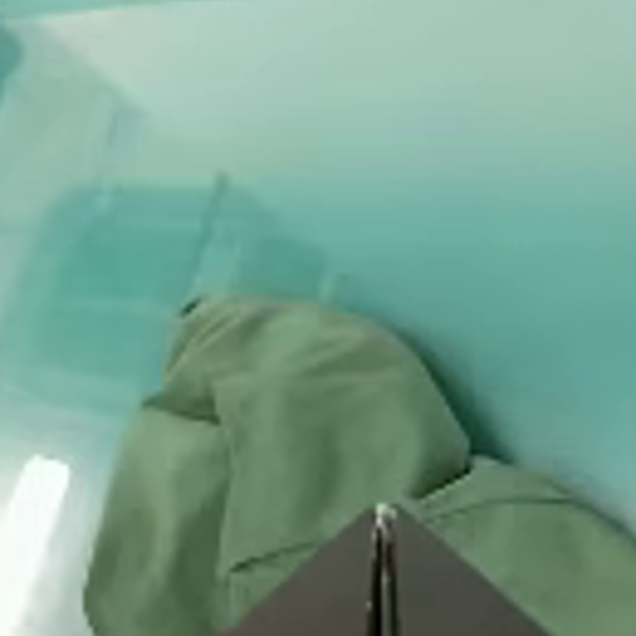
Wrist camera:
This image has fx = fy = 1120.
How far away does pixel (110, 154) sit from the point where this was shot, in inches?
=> 33.9
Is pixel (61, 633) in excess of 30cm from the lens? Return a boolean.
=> True
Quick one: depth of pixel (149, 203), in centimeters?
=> 81.2
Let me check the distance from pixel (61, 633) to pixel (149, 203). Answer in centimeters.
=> 30.6
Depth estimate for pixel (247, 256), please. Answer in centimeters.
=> 73.7
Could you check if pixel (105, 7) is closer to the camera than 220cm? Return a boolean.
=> True
